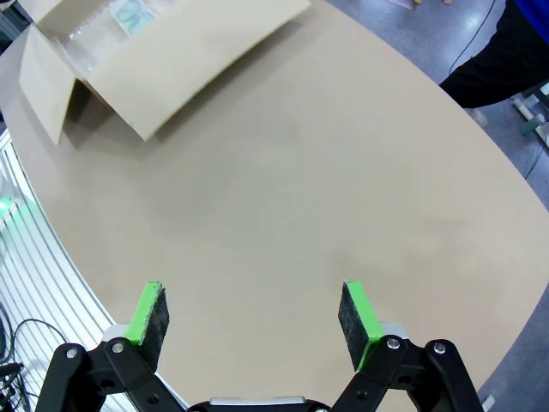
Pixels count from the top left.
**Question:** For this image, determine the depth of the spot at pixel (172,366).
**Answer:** 36.2 centimetres

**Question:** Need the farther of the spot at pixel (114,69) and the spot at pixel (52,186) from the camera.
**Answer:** the spot at pixel (52,186)

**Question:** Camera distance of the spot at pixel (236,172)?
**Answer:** 39.9 centimetres

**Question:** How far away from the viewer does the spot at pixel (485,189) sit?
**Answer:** 39.1 centimetres

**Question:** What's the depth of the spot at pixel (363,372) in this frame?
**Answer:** 8.2 centimetres

